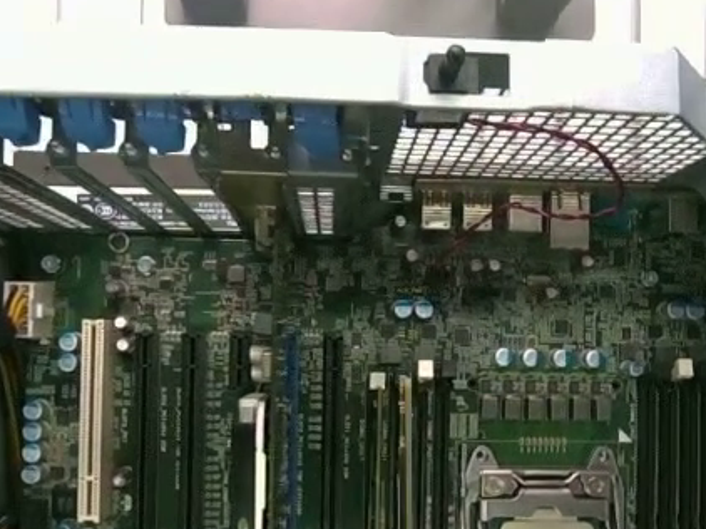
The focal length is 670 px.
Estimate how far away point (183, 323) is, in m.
0.295
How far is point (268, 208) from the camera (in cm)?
22.9
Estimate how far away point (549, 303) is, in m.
0.303
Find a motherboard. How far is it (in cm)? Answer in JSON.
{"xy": [280, 414], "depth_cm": 24.4}
